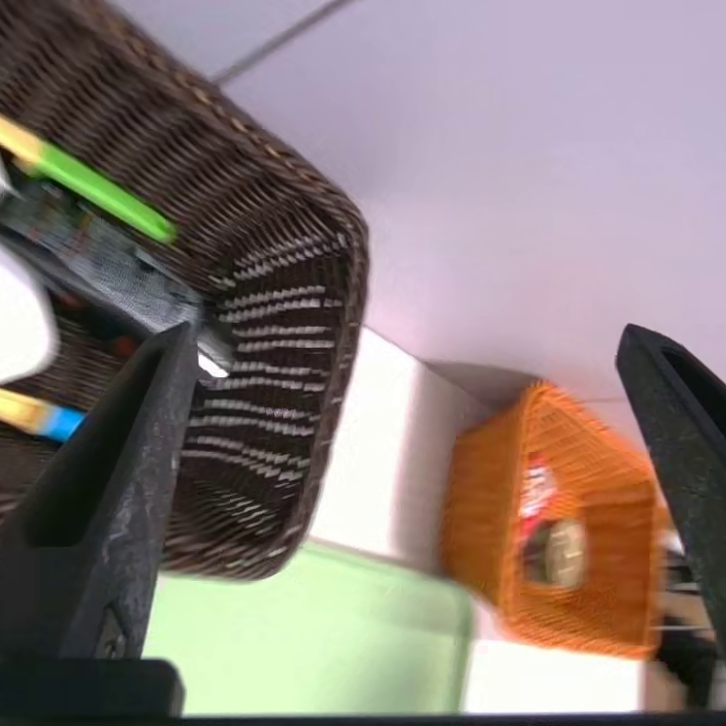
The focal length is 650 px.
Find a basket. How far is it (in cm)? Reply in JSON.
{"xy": [540, 425], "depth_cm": 55.5}
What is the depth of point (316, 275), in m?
0.36
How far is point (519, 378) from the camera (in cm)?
52.5
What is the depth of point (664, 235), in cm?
31.9
